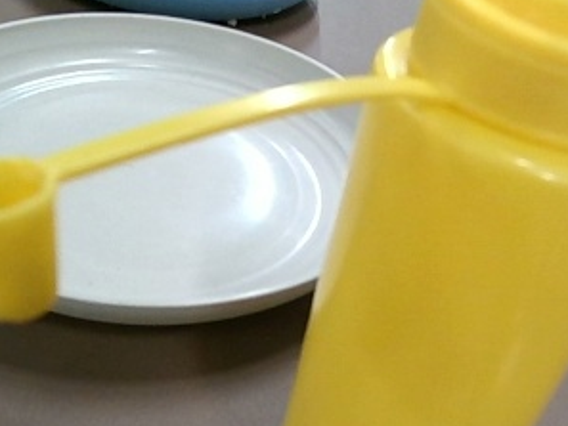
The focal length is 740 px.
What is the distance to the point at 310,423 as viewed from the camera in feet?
0.456

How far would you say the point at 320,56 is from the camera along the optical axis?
42.0 centimetres

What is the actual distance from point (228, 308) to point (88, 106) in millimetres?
147

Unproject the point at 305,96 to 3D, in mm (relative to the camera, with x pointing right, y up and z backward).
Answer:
(2, 11, -73)

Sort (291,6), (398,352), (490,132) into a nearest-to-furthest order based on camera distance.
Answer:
(490,132)
(398,352)
(291,6)

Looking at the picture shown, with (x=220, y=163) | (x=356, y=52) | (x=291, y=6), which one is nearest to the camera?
(x=220, y=163)

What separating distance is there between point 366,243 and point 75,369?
0.138 meters

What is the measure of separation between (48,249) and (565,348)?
0.078 meters

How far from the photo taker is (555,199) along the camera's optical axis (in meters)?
0.091

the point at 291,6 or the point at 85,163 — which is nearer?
the point at 85,163

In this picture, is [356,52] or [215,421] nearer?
[215,421]

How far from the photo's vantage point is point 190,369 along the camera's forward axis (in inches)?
8.91

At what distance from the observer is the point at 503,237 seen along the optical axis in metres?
0.096

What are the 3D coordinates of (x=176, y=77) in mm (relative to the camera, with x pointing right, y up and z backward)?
(-50, 63, -352)

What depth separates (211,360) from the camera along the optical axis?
0.756ft

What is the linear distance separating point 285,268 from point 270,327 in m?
0.021

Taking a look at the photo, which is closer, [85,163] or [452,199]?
[85,163]

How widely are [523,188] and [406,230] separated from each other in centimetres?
1.8

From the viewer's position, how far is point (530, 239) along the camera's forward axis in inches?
3.74

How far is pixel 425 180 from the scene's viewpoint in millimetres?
97

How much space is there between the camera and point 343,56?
0.424 m

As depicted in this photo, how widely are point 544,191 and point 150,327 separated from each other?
16.9cm

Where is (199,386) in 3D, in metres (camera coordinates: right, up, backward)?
(-0.025, -0.053, -0.222)
